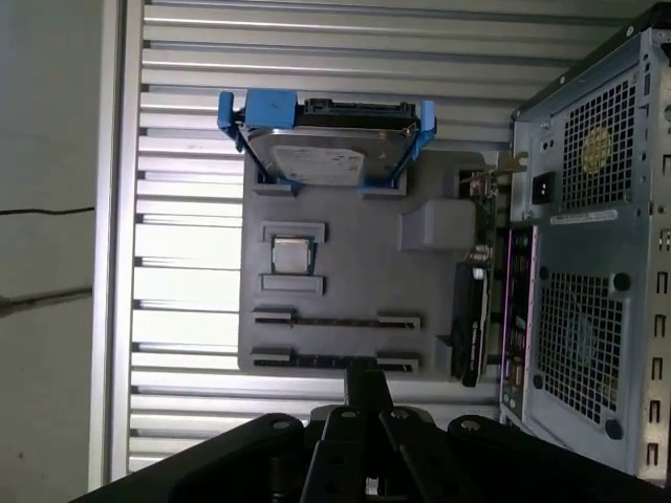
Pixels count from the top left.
From where the picture was taken, point <456, 203> is about 0.234 m away.
Point <228, 425> sits 0.380 m from the camera.
Between point <177, 261> and point <428, 218>, the greater distance from the camera belongs to point <177, 261>.
